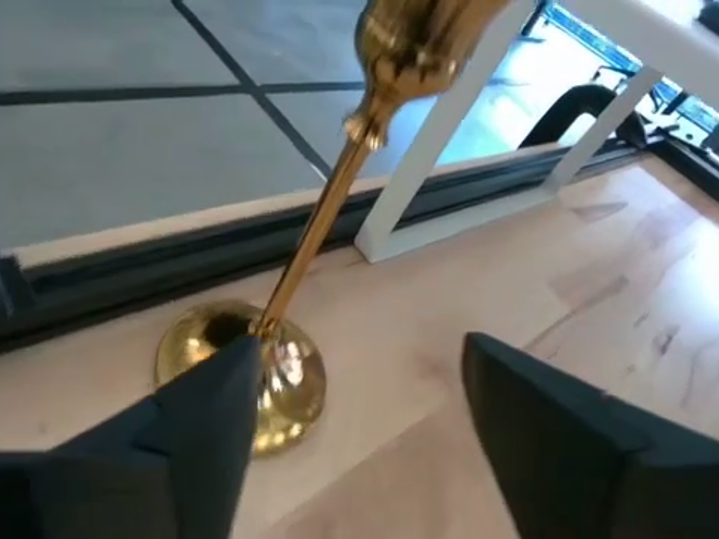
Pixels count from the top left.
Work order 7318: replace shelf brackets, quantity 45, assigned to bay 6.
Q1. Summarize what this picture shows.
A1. The picture shows a gripper reaching toward a shiny gold candlestick-like object on a light wooden surface.

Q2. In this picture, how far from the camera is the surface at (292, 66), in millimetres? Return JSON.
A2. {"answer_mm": 2369}

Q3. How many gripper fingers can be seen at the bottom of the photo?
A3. There are two gripper fingers.

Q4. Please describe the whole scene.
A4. A shiny gold candlestick-like object with a round base and a thin stem stands on a light wooden surface, between two dark gripper fingers. Behind it are a dark rail, a white frame and grey panels with dark lines between them. The upper right is bright, with some dark equipment in view.

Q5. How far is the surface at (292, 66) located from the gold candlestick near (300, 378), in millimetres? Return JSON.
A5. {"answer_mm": 2434}

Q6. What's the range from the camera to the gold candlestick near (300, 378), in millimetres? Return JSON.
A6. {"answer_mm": 191}

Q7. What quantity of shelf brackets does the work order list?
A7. The work order lists 45 shelf brackets.

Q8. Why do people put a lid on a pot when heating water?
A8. A lid keeps the heat in, so the water boils sooner.

